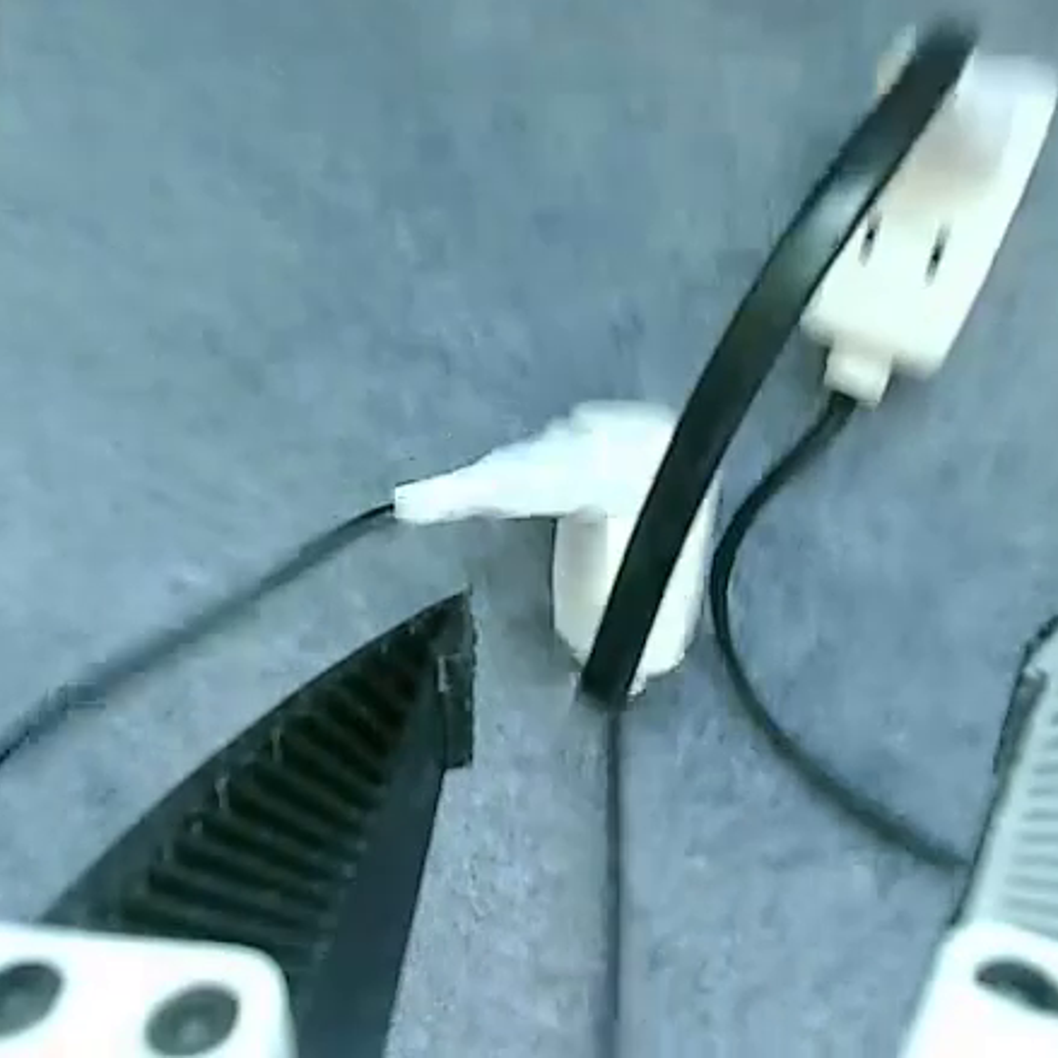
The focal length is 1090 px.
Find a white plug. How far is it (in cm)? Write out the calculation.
Position in the image: (892, 304)
Endpoints: (846, 393), (1013, 59)
Size in the image = √((1013 − 846)² + (393 − 59)²) = 373 px
Real size ≈ 7.0 cm
Distance from the camera = focal length × real size ÷ size in the image = 1090 × 7.0 ÷ 373 = 20.5 cm
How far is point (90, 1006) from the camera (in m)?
0.072
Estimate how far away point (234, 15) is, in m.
0.268
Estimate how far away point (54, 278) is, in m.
0.293
